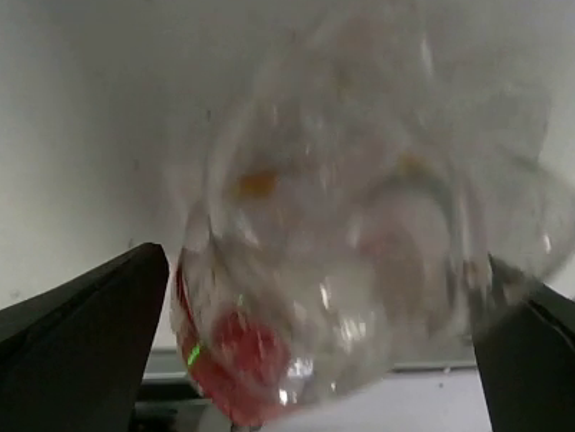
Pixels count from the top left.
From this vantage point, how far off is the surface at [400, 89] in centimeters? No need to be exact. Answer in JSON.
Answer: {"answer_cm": 13}
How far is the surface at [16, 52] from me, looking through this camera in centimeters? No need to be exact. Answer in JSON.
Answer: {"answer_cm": 11}
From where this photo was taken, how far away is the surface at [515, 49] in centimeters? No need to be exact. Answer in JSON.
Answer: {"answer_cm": 12}
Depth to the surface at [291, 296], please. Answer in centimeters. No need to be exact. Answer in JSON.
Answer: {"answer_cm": 13}
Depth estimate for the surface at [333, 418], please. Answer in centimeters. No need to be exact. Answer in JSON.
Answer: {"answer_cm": 36}
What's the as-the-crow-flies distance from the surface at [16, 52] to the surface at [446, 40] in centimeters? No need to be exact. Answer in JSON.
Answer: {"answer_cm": 9}
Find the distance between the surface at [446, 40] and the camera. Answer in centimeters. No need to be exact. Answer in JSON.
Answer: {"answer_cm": 12}
